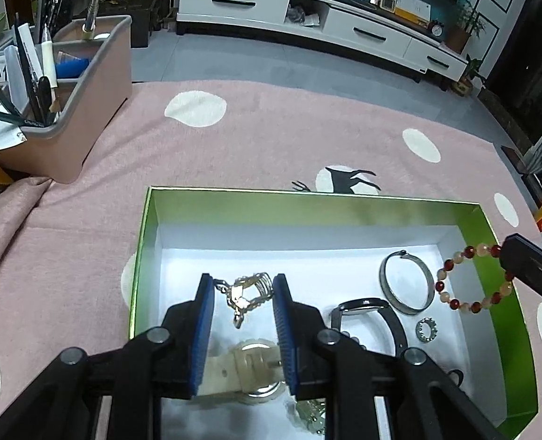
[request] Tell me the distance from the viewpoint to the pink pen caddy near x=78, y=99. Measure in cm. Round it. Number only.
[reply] 19
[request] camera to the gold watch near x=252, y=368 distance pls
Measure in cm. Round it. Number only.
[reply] 12
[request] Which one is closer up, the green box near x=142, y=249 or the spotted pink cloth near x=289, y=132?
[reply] green box
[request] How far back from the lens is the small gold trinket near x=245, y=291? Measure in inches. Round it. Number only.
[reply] 5
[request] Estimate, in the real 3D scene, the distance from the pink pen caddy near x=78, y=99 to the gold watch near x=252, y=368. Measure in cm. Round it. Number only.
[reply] 24
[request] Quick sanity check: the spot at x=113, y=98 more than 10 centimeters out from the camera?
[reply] yes
